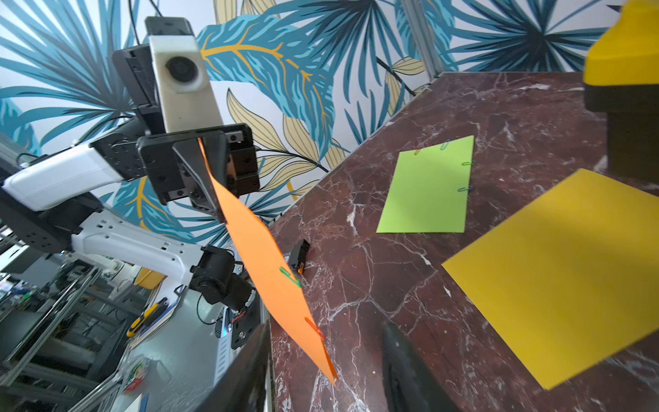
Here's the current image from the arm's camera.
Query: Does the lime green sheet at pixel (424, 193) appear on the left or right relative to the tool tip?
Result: I'd say right.
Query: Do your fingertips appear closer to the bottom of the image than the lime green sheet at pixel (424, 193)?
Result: Yes.
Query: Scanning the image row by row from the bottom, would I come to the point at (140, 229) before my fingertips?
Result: No.
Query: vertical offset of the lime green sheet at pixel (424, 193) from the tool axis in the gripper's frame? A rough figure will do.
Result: Shift 9 centimetres down.
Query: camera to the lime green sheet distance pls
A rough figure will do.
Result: Depth: 43 centimetres.
